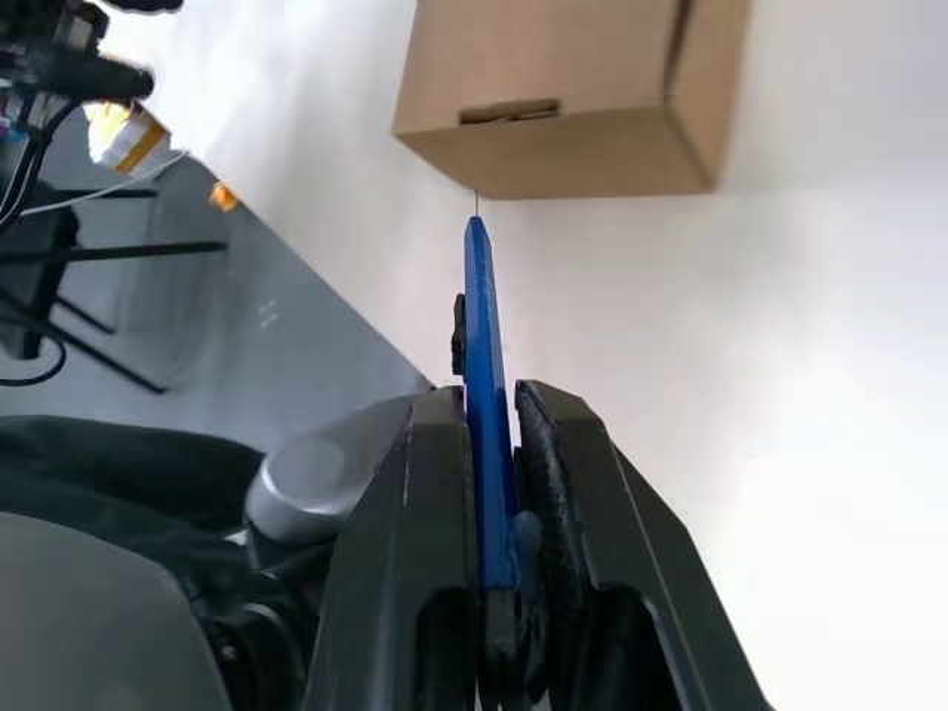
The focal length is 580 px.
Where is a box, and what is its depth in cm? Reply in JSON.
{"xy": [531, 97], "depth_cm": 17.0}
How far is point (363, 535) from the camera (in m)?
0.06
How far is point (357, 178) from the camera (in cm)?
29.9
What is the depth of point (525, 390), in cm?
8.9
